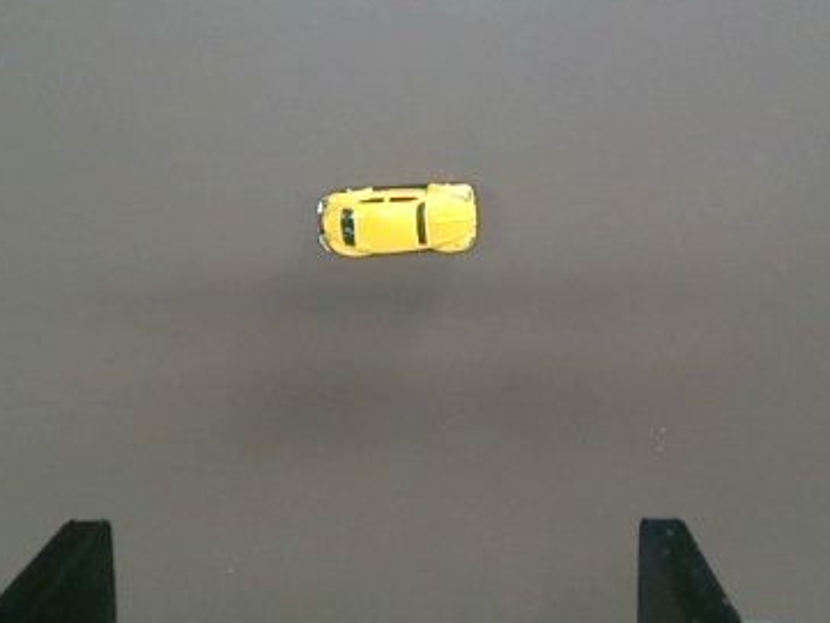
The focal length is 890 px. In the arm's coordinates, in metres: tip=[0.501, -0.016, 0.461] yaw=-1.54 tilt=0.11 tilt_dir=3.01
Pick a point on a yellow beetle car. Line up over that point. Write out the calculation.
Yellow beetle car: at (364, 221)
Going straight down, the gripper lands at: (431, 157)
Offset right in the picture ≈ -0.045 m
Offset up in the picture ≈ -0.038 m
Picture right, in the arm's axes = (cos(yaw), sin(yaw)) = (cos(-1.54), sin(-1.54)) = (0.031, -1.000)
Picture up, in the arm's axes = (-sin(yaw), cos(yaw)) = (1.000, 0.031)
Move = offset right · picture right + offset up · picture up = -0.045 · (0.031, -1.000) + (-0.038) · (1.000, 0.031) = (-0.039, 0.044) m
Goal = tip + move = (0.501, -0.016) + (-0.039, 0.044) = (0.462, 0.028) m
Length of the move = √((-0.039)² + 0.044²) = 0.059 m
Lined up before moving (within 0.02 m)? 0.059 ≥ 0.02, so no
